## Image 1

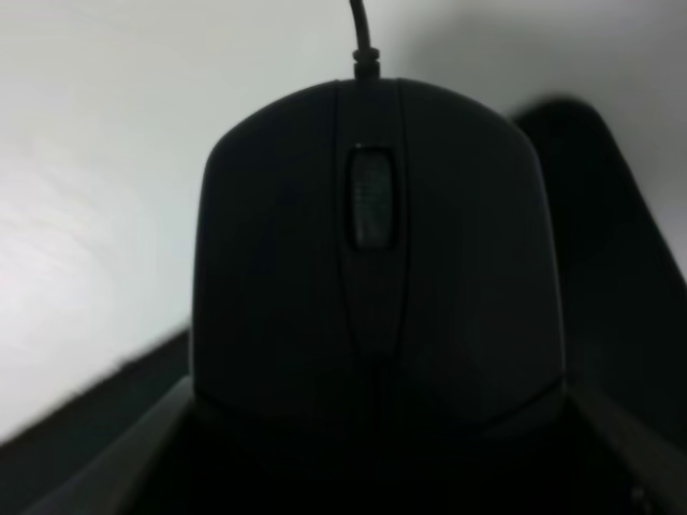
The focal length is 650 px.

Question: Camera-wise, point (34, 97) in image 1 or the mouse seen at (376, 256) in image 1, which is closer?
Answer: the mouse seen at (376, 256) in image 1

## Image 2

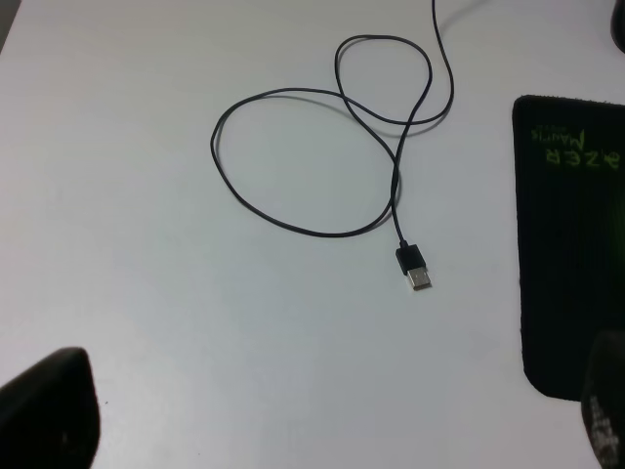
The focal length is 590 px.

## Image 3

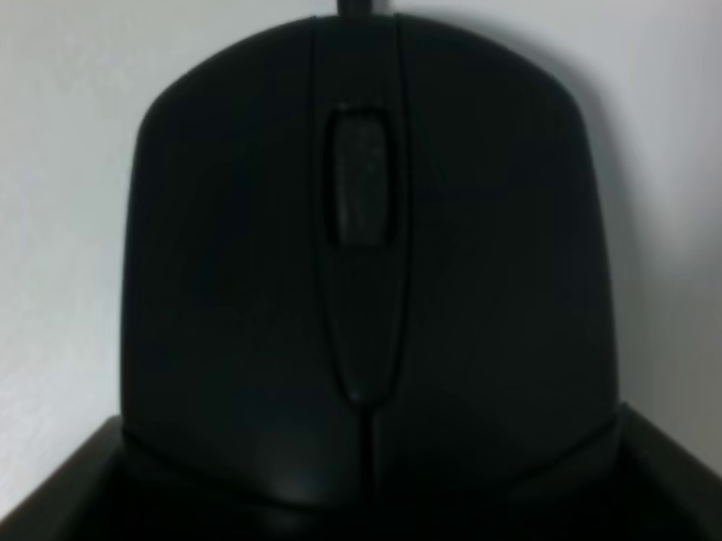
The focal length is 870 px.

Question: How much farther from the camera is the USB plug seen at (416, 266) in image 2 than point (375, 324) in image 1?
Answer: 30.1 centimetres

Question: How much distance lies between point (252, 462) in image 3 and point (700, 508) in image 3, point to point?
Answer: 5.0 centimetres

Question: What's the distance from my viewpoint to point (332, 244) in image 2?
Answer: 40.2 centimetres

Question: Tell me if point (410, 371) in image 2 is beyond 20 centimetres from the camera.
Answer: yes

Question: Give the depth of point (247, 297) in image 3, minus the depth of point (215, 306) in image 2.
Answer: -26.7 centimetres

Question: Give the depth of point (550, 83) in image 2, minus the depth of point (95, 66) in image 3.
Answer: 36.0 centimetres

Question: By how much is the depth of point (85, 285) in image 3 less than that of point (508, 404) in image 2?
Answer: 21.1 centimetres

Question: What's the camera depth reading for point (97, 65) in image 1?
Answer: 19.1 centimetres

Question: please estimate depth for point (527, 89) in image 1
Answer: 20.5 centimetres

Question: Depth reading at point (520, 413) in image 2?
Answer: 34.1 centimetres

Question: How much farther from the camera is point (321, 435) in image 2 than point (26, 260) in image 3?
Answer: 19.7 centimetres

